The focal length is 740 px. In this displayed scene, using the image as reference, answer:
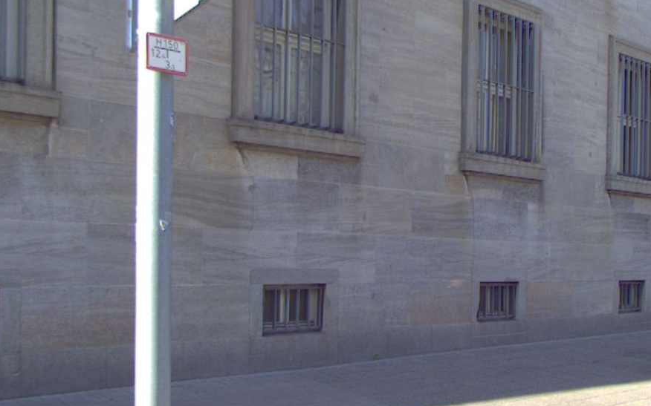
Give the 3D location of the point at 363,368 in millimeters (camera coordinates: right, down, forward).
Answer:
(426, 1740, 7963)

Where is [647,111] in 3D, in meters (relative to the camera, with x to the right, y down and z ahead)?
(5.61, -1.54, 12.49)

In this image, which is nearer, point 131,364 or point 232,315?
point 131,364

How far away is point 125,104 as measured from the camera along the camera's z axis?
711 cm

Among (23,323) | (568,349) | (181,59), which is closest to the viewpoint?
(181,59)

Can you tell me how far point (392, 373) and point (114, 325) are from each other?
9.29ft

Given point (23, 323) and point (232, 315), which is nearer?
point (23, 323)

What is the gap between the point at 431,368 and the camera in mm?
8052

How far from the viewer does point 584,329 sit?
11.0 metres

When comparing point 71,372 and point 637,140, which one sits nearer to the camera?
point 71,372

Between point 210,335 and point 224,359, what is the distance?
0.91ft

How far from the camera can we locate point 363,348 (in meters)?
8.56

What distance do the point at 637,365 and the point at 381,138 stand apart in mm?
4078

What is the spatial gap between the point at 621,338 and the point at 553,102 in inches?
141

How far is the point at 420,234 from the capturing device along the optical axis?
9.21m

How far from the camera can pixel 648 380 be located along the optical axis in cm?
763

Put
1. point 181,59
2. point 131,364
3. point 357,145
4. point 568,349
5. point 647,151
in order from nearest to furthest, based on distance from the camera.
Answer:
1. point 181,59
2. point 131,364
3. point 357,145
4. point 568,349
5. point 647,151

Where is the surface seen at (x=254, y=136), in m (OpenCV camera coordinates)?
(-0.71, -0.64, 7.75)

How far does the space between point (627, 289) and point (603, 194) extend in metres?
1.77

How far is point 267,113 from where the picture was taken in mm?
8308

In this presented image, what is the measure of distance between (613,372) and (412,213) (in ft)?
9.81

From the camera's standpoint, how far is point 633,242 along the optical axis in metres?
11.9

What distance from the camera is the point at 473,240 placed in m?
9.70
